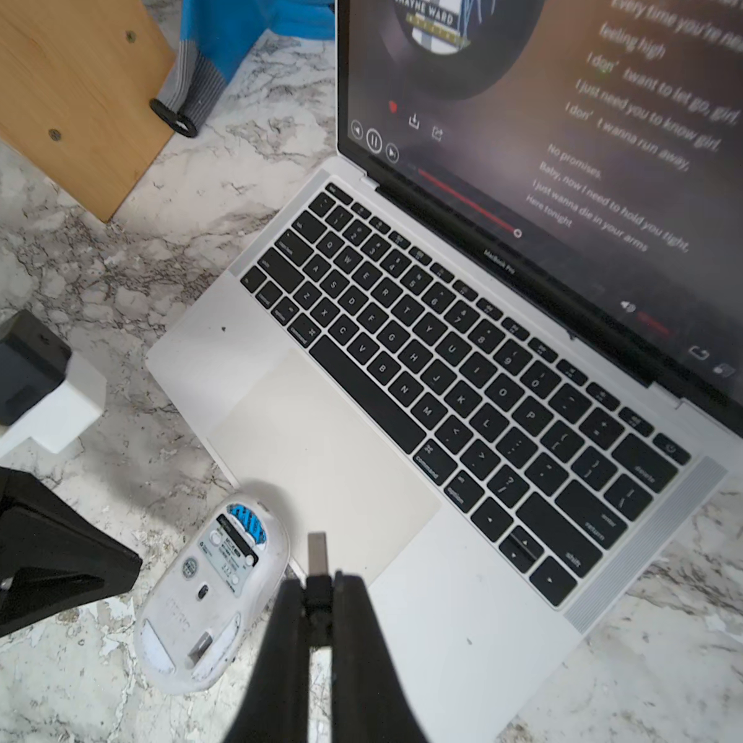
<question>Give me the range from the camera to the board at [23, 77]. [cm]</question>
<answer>29.9 cm</answer>
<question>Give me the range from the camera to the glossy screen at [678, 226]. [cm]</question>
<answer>17.5 cm</answer>
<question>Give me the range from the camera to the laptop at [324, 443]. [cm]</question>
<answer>26.7 cm</answer>
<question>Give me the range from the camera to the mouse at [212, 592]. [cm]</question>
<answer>22.9 cm</answer>
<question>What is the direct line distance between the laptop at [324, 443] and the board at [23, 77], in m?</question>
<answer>0.325 m</answer>
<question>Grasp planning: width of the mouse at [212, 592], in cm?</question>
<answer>5.6 cm</answer>
